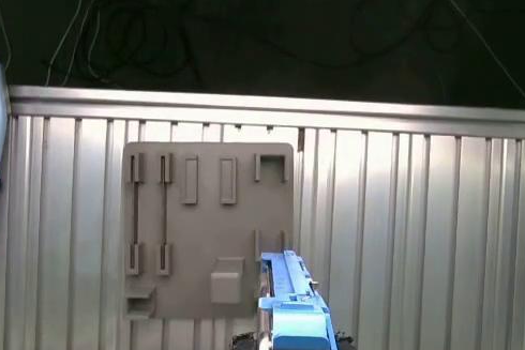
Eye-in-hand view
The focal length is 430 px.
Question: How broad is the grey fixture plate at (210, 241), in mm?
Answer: The grey fixture plate at (210, 241): about 204 mm.

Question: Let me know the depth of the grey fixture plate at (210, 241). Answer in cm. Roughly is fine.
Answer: Estimated at 52 cm.

